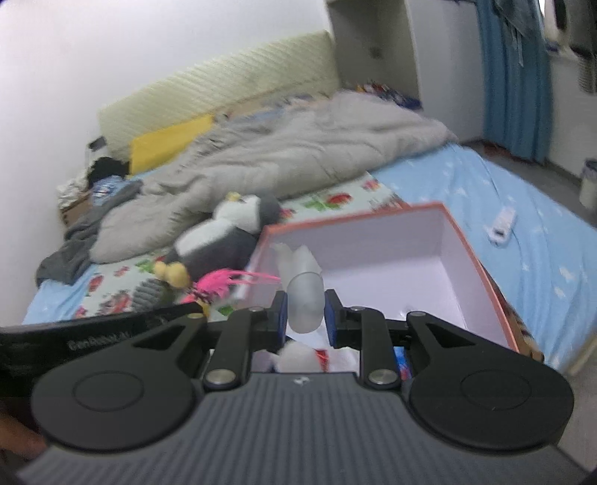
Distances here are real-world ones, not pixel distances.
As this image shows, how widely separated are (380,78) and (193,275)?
2.08 m

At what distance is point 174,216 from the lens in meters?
0.70

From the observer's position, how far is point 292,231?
1.505 ft

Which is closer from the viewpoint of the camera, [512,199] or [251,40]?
[512,199]

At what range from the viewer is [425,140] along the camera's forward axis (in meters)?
0.82

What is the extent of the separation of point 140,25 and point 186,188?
5.384 feet

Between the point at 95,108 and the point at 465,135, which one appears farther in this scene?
the point at 465,135

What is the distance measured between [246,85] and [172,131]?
593 millimetres

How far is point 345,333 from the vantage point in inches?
3.59

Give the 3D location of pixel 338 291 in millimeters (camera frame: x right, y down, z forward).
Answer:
(62, 105, 468)

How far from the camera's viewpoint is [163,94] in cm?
158.7

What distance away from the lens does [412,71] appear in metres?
1.57

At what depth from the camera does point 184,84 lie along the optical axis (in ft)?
5.25

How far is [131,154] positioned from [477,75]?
2.64 metres

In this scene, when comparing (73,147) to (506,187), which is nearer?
(506,187)

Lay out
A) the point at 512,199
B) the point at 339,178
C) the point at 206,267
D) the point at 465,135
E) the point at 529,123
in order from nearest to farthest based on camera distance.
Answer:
the point at 206,267, the point at 512,199, the point at 339,178, the point at 529,123, the point at 465,135

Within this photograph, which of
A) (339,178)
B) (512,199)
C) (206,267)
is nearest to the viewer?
(206,267)

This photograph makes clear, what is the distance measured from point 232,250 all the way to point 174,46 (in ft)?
5.99

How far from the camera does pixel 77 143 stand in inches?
60.65

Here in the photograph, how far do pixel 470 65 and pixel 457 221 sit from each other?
1863mm

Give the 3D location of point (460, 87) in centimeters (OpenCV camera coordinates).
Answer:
(118.5, -107.6, 164.1)

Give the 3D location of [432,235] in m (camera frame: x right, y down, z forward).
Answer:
(0.223, 0.008, 0.441)

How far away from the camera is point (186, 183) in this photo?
81.5 cm
